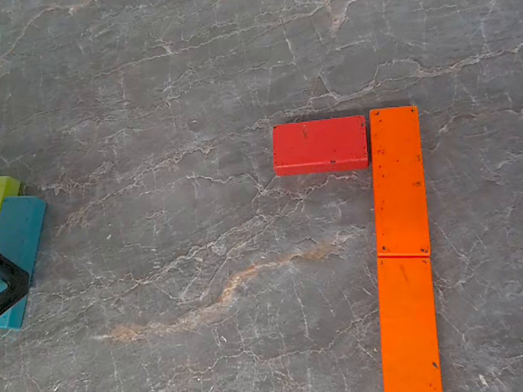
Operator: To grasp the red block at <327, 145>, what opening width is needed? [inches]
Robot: roughly 1.3 in
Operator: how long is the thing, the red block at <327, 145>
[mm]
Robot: That's around 60 mm.
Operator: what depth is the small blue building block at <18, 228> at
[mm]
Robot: Depth: 329 mm.
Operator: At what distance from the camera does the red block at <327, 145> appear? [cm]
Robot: It's 28.8 cm away.
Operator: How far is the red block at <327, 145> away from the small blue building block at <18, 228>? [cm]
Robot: Somewhere around 23.0 cm.
